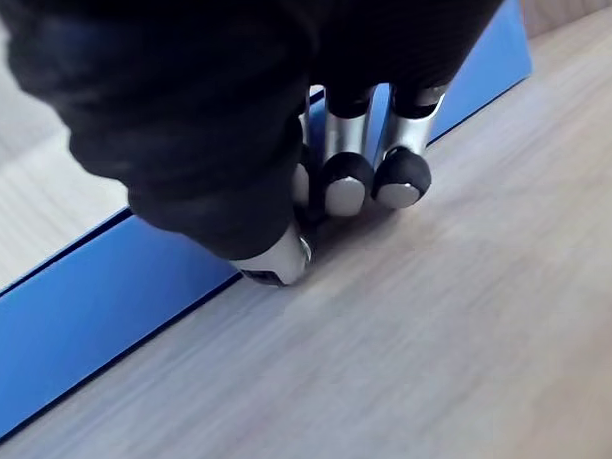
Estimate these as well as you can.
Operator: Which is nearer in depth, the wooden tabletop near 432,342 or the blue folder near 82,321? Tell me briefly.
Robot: The nearer one is the wooden tabletop.
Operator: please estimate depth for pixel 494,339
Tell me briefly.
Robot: It's about 2.7 inches away.
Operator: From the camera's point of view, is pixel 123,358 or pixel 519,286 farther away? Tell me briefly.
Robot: Pixel 123,358 is more distant.
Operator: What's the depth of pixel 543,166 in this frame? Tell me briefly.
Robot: Around 4.2 inches.
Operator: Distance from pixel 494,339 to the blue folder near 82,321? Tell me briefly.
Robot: 6.1 inches
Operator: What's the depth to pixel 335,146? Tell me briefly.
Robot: 4.7 inches, roughly.
